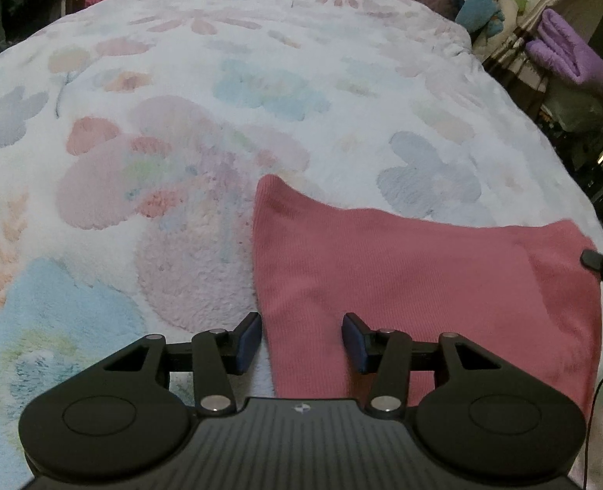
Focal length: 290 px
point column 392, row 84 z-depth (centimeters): 47.6
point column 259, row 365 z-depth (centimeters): 13.7
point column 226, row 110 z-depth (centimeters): 28.2
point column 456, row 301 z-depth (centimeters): 16.3
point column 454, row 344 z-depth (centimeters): 8.4
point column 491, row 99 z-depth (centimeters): 74.2
